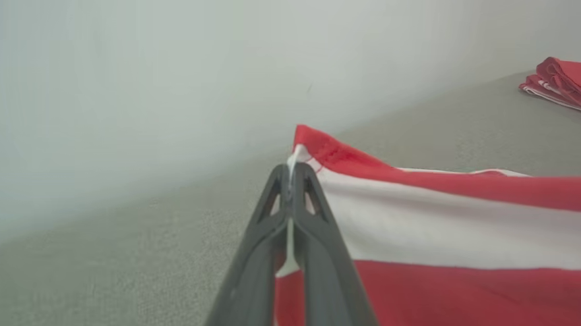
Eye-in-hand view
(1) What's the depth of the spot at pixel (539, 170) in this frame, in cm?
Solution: 33.7
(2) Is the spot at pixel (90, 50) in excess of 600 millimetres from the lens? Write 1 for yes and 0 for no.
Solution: 0
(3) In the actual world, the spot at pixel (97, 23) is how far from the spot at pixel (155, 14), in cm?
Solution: 6.8
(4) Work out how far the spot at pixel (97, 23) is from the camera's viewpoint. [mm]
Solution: 372
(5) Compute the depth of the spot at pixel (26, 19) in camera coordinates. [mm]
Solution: 338
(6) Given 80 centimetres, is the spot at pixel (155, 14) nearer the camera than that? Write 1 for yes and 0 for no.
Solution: 1
